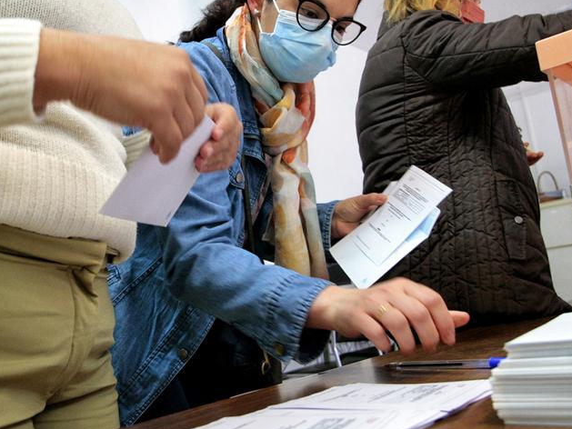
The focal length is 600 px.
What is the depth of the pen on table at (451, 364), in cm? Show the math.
Edge pixels: (389, 363), (500, 363)
Real size ≈ 13.8 cm
Size in pixels = 500 - 389 = 111 px
Distance from the camera = focal length × real size / size in pixels = 600 × 13.8 / 111 = 74.6 cm
